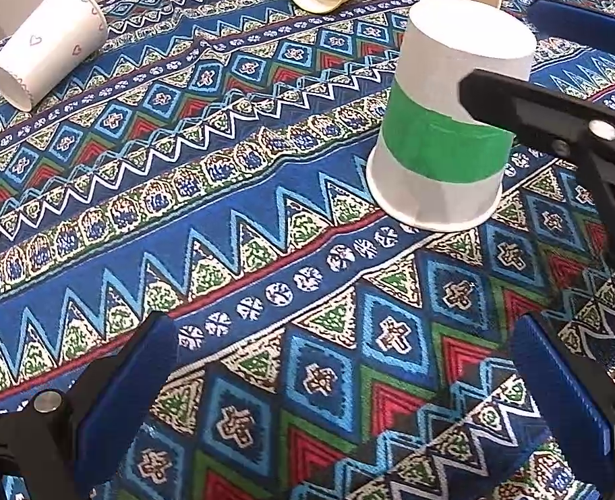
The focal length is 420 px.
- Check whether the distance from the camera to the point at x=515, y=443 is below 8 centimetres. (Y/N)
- N
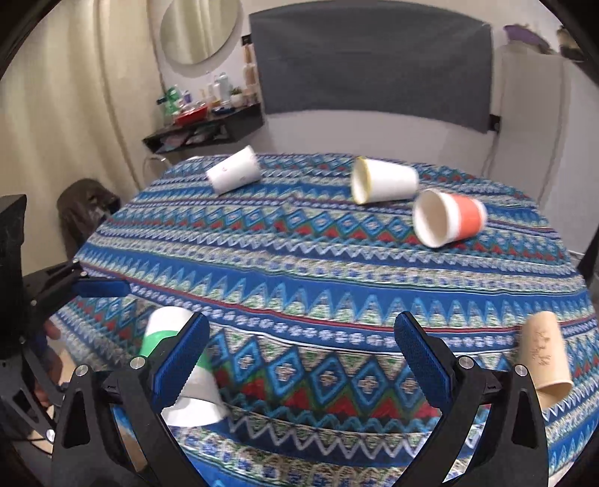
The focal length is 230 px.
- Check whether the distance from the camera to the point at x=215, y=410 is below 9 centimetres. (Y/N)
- N
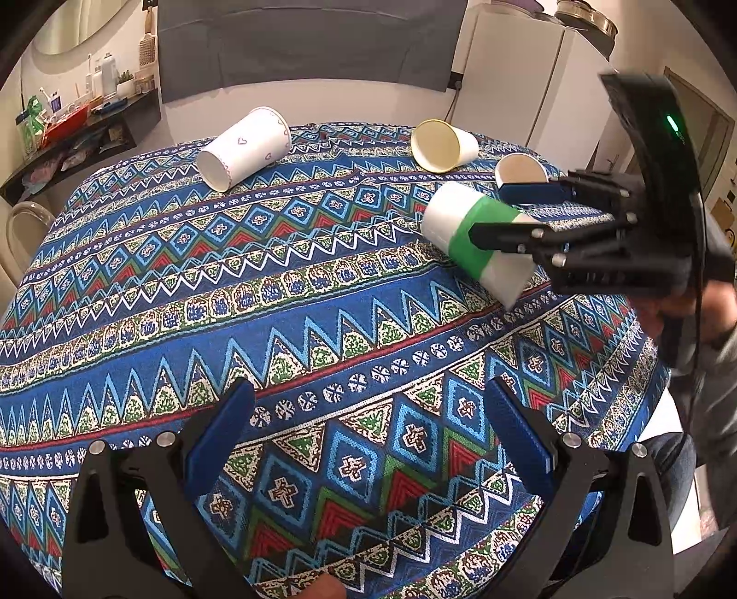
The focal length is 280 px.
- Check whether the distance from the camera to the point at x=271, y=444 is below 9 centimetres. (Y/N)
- N
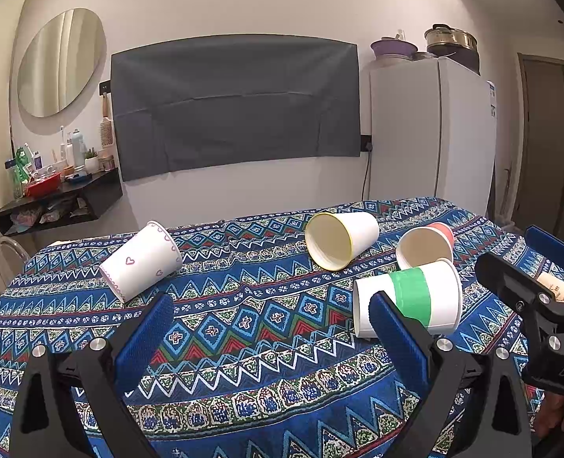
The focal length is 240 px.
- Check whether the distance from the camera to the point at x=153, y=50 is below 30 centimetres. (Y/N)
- N
